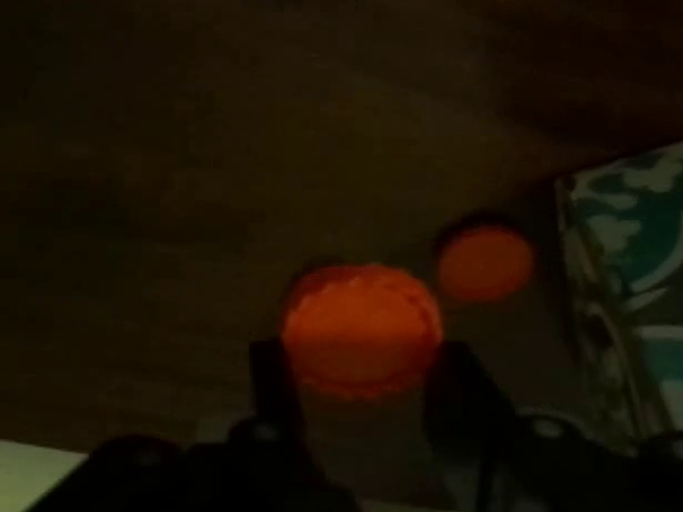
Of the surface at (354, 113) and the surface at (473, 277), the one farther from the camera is the surface at (473, 277).
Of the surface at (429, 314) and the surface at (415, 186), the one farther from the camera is the surface at (415, 186).
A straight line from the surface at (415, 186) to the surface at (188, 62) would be 8.4 centimetres long.
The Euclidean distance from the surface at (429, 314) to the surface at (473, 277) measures 13.3 centimetres.
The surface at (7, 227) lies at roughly 26.7 centimetres from the camera.
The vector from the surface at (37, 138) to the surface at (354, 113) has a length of 9.8 centimetres.
